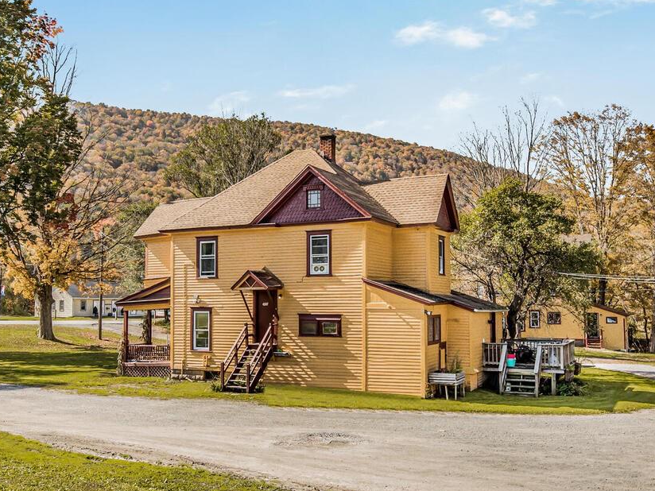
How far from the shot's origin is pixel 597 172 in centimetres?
5380

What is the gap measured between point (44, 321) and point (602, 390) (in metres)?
34.3

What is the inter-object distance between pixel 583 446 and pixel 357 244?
473 inches

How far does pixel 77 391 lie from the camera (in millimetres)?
24084

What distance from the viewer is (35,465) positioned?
41.6 feet

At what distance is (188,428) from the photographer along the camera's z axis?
57.3ft

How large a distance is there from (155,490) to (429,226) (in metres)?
18.0

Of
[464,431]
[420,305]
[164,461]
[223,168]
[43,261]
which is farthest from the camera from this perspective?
[223,168]

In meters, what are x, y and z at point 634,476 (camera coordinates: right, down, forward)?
(6.26, 4.71, 13.23)

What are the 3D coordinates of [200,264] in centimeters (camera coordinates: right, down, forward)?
(-566, 83, 2877)

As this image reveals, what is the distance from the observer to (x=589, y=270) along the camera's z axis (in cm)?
3130

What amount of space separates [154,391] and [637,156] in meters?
43.4

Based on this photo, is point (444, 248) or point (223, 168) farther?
point (223, 168)

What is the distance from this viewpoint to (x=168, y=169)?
53957 millimetres

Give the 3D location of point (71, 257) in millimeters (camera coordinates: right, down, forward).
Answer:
(-18099, 814, 45370)

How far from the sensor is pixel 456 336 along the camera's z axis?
89.1 ft

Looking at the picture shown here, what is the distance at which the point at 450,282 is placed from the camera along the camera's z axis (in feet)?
97.6

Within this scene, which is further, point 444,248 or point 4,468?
point 444,248

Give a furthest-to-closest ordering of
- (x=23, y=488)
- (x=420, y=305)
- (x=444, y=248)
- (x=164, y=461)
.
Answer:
1. (x=444, y=248)
2. (x=420, y=305)
3. (x=164, y=461)
4. (x=23, y=488)

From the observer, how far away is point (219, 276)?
28204 mm

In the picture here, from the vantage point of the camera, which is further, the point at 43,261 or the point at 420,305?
the point at 43,261

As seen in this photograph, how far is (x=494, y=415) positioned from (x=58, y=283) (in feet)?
97.9

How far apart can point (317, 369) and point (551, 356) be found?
9.57 m
